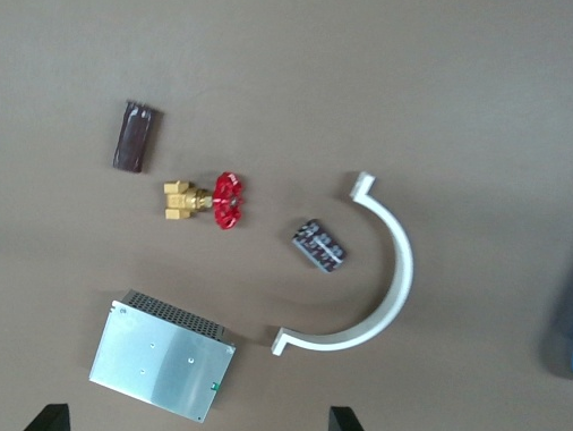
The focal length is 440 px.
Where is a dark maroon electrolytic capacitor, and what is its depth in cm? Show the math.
Pixel: (138, 119)
Edge pixels: (124, 169), (144, 104)
Size in pixels = sqrt((144 - 124)^2 + (169 - 104)^2) = 68 px
True size: about 6.1 cm
Distance from the camera = focal length * true size / size in pixels = 440 * 6.1 / 68 = 39.5 cm
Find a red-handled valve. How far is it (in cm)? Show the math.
Pixel: (229, 187)
Edge pixels: (228, 172), (228, 228)
Size in pixels = 228 - 172 = 56 px
True size: about 5.0 cm
Distance from the camera = focal length * true size / size in pixels = 440 * 5.0 / 56 = 39.3 cm
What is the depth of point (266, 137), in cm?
41.2
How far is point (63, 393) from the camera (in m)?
0.508
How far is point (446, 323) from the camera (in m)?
0.448
